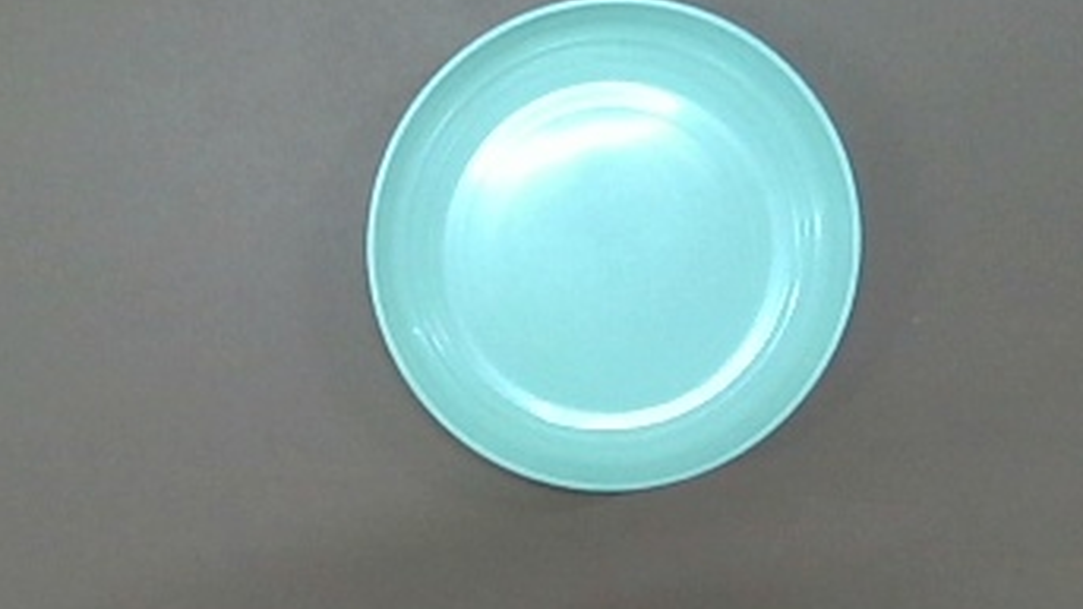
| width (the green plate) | 20 centimetres. |
